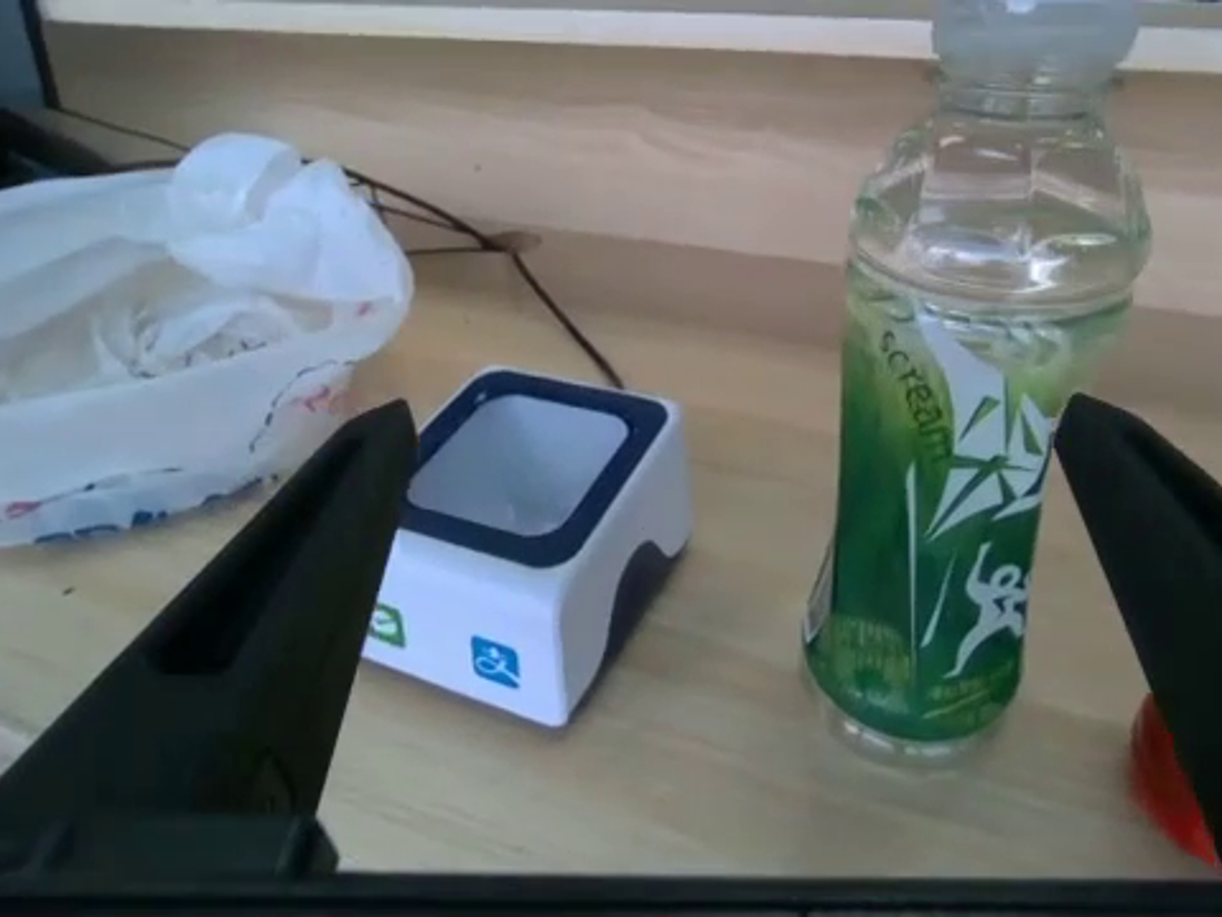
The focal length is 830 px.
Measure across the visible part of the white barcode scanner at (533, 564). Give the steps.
Real span: about 12.4 cm
Opposite edges: (494, 707), (583, 383)
Span in pixels = sqrt((583 - 494)^2 + (707 - 383)^2) = 336 px
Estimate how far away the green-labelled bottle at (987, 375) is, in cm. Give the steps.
Real span: about 5.3 cm
Opposite edges: (843, 358), (1078, 386)
Span in pixels = sqrt((1078 - 843)^2 + (386 - 358)^2) = 237 px
Distance from the camera = focal length * real span / span in pixels = 830 * 5.3 / 237 = 18.6 cm
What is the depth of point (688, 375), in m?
0.47
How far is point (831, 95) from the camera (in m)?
0.54
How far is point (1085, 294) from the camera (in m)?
0.17
